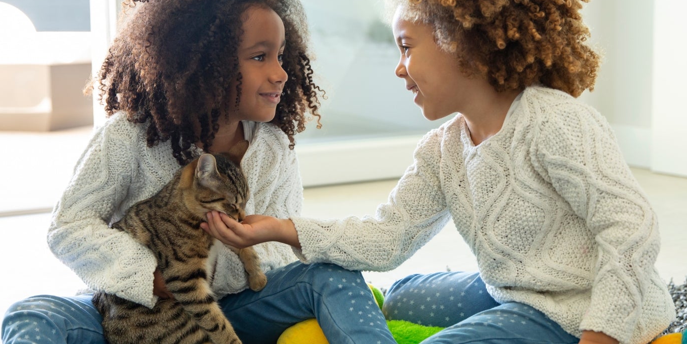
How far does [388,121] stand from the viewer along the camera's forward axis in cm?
391

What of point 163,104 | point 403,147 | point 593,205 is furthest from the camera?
point 403,147

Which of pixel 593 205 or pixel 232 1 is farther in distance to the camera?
pixel 232 1

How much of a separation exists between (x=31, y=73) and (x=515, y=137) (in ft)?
8.43

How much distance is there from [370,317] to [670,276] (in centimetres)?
108

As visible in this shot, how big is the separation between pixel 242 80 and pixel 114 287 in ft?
1.45

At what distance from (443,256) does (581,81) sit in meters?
1.10

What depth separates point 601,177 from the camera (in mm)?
1332

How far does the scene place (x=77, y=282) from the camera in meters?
2.37

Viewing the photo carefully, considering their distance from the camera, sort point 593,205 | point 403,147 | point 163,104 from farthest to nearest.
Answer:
point 403,147, point 163,104, point 593,205

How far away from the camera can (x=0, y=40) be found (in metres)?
3.36

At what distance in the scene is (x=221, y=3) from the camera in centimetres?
164

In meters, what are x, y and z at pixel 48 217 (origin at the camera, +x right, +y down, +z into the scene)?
(-1.08, 0.17, 3.31)

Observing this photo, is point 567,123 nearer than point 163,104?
Yes

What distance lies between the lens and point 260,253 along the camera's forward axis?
1734mm

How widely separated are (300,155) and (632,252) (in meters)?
2.42

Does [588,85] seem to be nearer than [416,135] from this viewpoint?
Yes

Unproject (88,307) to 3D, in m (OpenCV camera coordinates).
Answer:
(-0.44, 0.24, 1.56)

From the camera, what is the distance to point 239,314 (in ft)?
5.47

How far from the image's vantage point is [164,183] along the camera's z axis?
5.48 ft

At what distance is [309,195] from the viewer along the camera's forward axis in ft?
11.4

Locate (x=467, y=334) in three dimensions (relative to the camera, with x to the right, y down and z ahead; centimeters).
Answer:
(20, 26, 140)

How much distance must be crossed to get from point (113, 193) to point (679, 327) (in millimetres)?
1126
